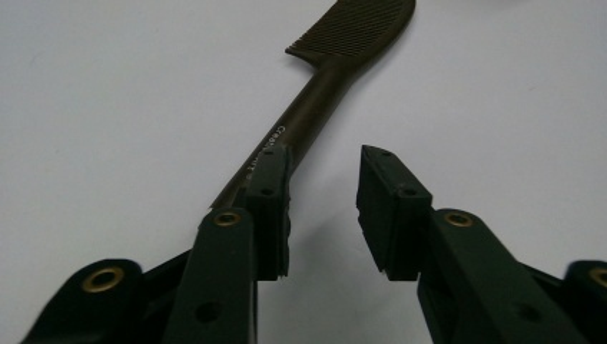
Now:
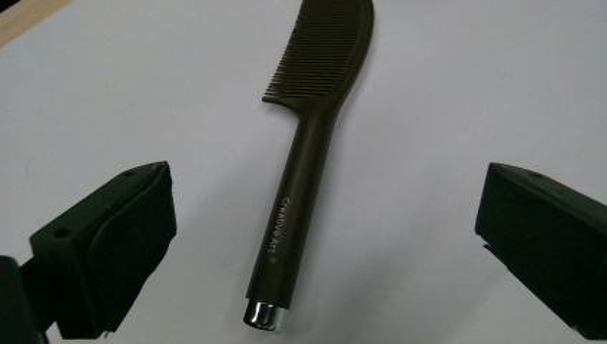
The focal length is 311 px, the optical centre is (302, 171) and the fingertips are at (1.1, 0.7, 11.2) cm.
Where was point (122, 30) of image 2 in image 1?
out of view
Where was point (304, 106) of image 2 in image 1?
[324, 62]
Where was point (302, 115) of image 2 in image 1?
[321, 69]
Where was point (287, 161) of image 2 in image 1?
[294, 100]
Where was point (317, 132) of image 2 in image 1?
[331, 82]
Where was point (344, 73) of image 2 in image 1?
[375, 43]
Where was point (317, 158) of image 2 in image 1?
[326, 104]
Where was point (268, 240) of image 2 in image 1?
[252, 158]
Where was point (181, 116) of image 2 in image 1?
[201, 50]
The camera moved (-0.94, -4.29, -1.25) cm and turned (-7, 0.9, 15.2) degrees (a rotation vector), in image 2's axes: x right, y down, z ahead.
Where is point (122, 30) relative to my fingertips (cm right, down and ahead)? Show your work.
Match in image 1: out of view, so can't triangulate
Depth by eye ≈ 22.9 cm
Right of the camera ≈ -13.4 cm
Down from the camera ≈ -10.5 cm
From the fingertips = (right, down, depth) - fingertips = (-13.4, -10.5, 22.9) - (1.1, 0.7, 11.2) = (-14.5, -11.2, 11.7) cm
Between the fingers? no
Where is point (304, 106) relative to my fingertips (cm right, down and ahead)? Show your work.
Match in image 1: (324, 62)
Lens distortion: small
With the camera's turn undone = (324, 62) rotated by (7, -0.9, -15.2) degrees = (284, 16)
Shift in y = 16 - 106 = -90 px
Pixels from centre = 16 - 171 = -155 px
Depth = (focal length · move down - pixels from centre · move ahead) / shift = (311 · (-4.29) - (-155) · (-1.25)) / (-90) = (-1334.19 - 193.75) / (-90) = -1527.94 / (-90) = 17.0 cm
Right of the camera = (x - centre x) · depth / focal length = (304 - 302) · 17.0 / 311 = 0.1 cm
Down from the camera = (y - centre y) · depth / focal length = (106 - 171) · 17.0 / 311 = -3.6 cm
From the fingertips = (right, down, depth) - fingertips = (0.1, -3.6, 17.0) - (1.1, 0.7, 11.2) = (-1.0, -4.3, 5.8) cm
Between the fingers? no
